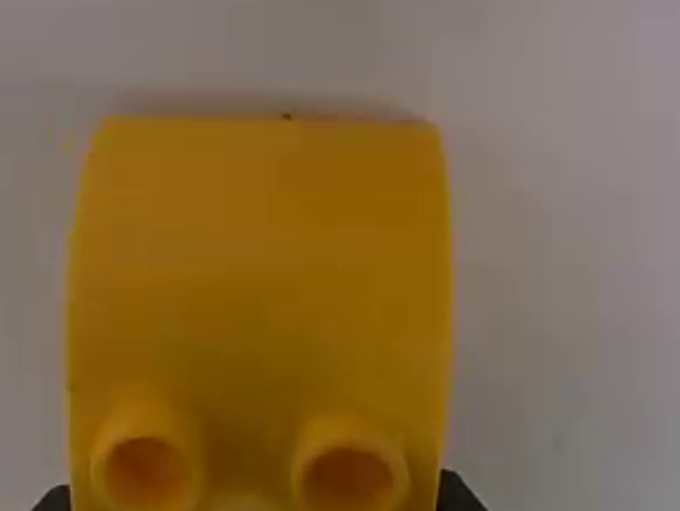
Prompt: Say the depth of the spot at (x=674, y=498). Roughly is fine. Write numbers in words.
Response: one hundred ten millimetres

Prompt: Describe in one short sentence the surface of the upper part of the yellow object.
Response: It is smooth and plain.

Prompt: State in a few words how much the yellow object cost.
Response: Can't tell from the photo.

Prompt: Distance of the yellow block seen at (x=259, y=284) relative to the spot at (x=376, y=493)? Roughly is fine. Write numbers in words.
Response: twenty millimetres

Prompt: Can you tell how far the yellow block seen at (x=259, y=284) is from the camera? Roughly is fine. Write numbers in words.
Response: seventy-five millimetres

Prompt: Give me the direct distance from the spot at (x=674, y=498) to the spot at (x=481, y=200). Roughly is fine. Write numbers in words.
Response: forty-four millimetres

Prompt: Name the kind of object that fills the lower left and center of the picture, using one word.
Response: Block

